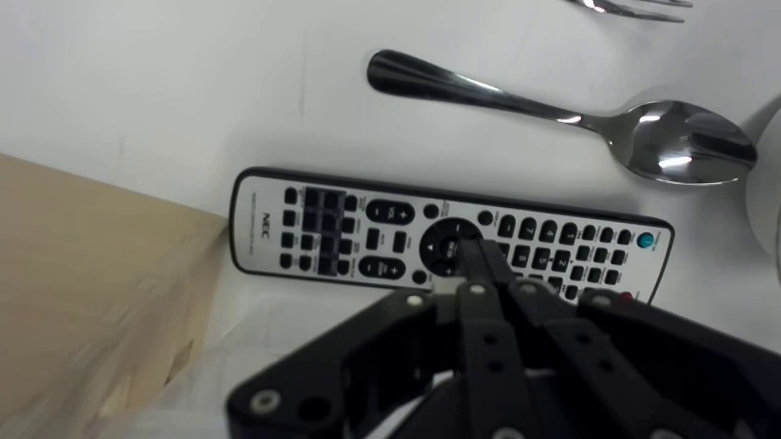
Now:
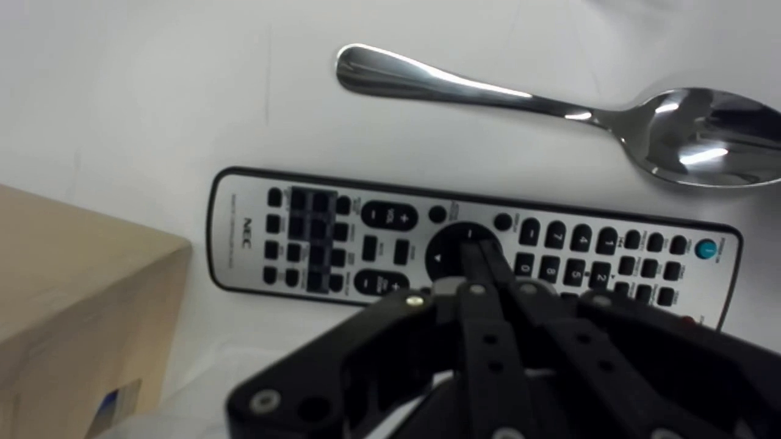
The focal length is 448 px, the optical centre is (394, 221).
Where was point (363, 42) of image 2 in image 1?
[393, 47]
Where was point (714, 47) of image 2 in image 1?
[693, 65]
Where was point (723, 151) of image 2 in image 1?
[691, 157]
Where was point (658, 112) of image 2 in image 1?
[641, 121]
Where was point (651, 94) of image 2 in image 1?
[636, 103]
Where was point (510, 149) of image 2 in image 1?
[514, 146]
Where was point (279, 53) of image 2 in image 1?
[311, 52]
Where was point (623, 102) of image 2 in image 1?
[611, 108]
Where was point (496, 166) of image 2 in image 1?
[501, 161]
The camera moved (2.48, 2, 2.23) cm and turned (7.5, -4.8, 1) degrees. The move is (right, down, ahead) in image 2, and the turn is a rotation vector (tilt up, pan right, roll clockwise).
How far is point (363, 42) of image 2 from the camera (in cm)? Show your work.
Match in image 1: (393, 47)
Lens distortion: small
Corrected for the turn = (393, 47) rotated by (-7.5, 4.8, -1) degrees = (428, 111)
Shift in y = 111 - 42 = 69 px
Pixels from centre = 111 - 221 = -110 px
Depth = (focal length × move down - pixels from centre × move ahead) / shift = (448 × 2 - (-110) × 2.23) / 69 = (896 - (-245.3)) / 69 = 1141.3 / 69 = 16.5 cm
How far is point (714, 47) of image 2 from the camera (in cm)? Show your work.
Match in image 1: (693, 65)
Lens distortion: small
Corrected for the turn = (693, 65) rotated by (-7.5, 4.8, -1) degrees = (735, 115)
Shift in y = 115 - 47 = 68 px
Pixels from centre = 115 - 221 = -106 px
Depth = (focal length × move down - pixels from centre × move ahead) / shift = (448 × 2 - (-106) × 2.23) / 68 = (896 - (-236.38)) / 68 = 1132.38 / 68 = 16.7 cm
